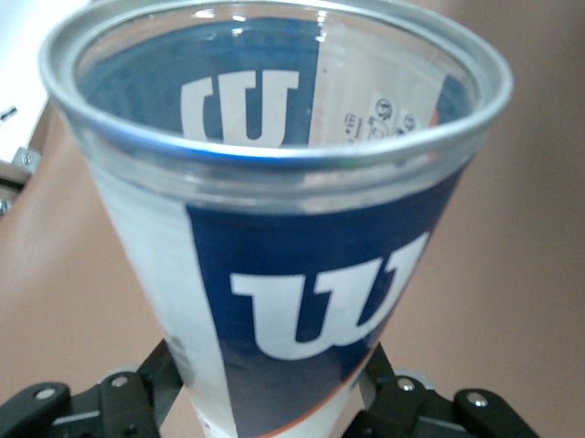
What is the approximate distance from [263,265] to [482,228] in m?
0.30

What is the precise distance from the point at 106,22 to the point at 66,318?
34.7 cm

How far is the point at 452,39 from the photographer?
102 mm

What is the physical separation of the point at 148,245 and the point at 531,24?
0.41 m

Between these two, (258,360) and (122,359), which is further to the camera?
(122,359)

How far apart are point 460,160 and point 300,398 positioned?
77 millimetres

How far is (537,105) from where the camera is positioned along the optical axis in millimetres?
315

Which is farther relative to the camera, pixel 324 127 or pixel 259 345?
pixel 324 127

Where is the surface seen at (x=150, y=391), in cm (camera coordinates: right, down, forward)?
(-4.9, 5.7, 11.8)

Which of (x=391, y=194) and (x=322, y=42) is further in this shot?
(x=322, y=42)

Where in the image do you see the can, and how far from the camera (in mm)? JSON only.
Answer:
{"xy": [274, 229], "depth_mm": 59}

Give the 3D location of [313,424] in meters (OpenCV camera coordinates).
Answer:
(0.006, 0.069, 0.120)

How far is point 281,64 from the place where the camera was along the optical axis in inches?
5.10

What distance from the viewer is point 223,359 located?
0.283 feet

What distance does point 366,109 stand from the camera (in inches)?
5.06

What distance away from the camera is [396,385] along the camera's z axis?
0.363 feet

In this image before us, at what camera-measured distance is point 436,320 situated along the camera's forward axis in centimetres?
30.1

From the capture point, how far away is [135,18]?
0.337 ft
